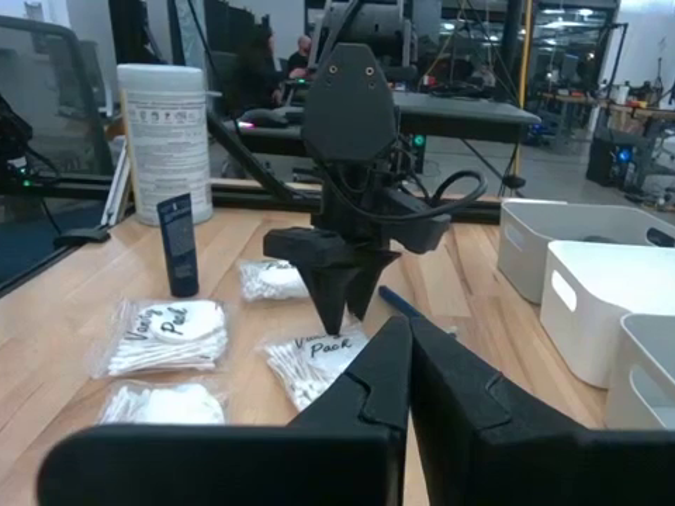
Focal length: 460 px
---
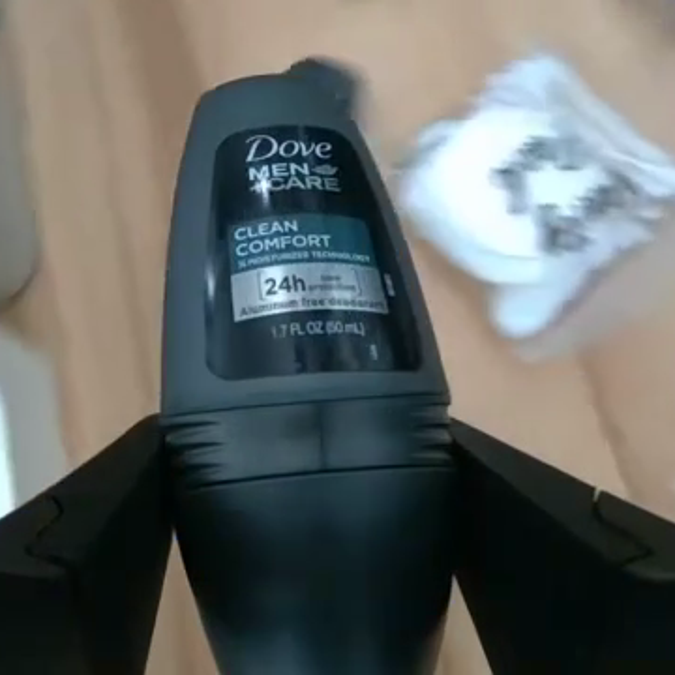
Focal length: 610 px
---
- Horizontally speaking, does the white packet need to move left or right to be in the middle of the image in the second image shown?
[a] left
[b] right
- [a]
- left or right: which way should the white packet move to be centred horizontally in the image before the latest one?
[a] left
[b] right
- [b]
